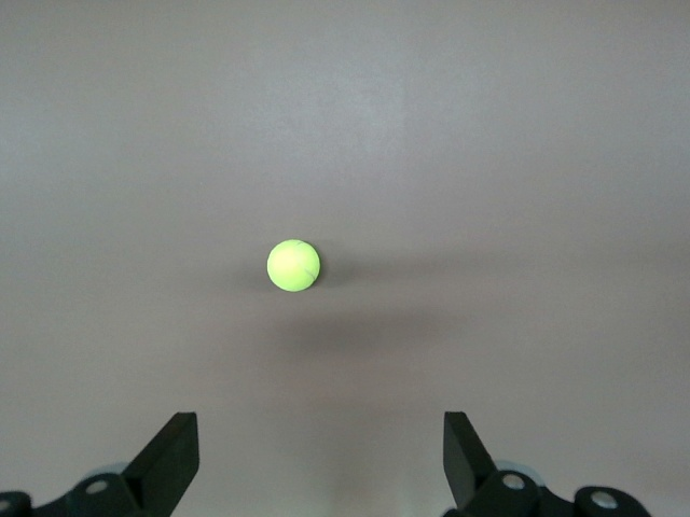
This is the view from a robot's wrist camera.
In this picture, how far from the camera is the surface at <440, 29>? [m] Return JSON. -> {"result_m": 0.485}
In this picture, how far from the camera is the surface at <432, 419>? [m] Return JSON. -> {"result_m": 0.589}
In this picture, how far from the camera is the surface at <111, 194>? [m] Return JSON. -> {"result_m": 0.542}
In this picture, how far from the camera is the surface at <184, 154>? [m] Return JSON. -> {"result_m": 0.527}
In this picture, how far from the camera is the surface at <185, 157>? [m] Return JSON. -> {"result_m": 0.528}
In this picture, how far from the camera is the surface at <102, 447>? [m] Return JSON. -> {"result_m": 0.620}
